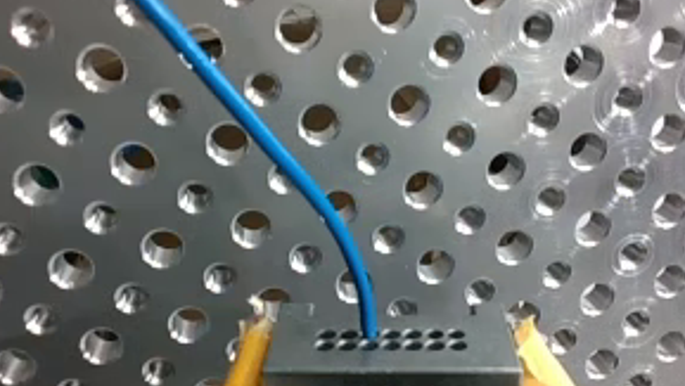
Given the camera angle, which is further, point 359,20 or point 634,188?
point 634,188

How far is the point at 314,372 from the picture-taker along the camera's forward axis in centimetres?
12.3

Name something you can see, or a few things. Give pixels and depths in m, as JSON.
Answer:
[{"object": "grey connector", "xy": [392, 363], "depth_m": 0.124}]

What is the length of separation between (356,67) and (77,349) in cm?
9.1

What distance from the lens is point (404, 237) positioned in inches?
6.61

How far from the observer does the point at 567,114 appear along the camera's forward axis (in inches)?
6.42

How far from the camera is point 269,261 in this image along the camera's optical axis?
165mm

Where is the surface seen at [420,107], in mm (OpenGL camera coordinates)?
(18, 19, -162)

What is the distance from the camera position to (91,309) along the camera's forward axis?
16.4 cm

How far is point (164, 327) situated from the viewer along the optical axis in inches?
6.59

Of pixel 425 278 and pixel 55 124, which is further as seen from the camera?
pixel 425 278

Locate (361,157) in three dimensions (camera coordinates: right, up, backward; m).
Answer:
(0.004, 0.008, -0.163)

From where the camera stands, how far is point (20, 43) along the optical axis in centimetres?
14.5

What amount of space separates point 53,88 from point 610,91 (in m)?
0.120

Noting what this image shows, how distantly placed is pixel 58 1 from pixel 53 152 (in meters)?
0.030

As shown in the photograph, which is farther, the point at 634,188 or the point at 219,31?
the point at 634,188

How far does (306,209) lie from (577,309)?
75 mm

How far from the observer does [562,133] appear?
16.4 centimetres
